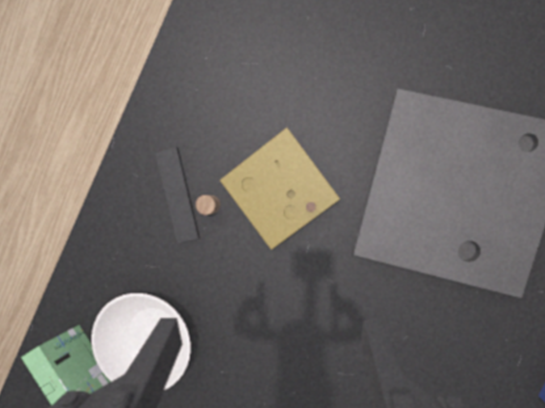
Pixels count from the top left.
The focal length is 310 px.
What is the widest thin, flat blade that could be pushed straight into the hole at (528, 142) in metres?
0.022
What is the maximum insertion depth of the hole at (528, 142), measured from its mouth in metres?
0.009
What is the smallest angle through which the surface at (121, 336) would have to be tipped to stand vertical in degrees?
51
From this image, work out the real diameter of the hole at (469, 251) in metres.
0.026
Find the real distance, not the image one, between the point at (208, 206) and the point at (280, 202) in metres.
0.093
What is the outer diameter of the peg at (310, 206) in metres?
0.013
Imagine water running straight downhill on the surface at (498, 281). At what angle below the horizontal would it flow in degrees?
0
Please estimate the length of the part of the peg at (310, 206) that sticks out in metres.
0.007
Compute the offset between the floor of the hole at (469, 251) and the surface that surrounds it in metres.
0.013
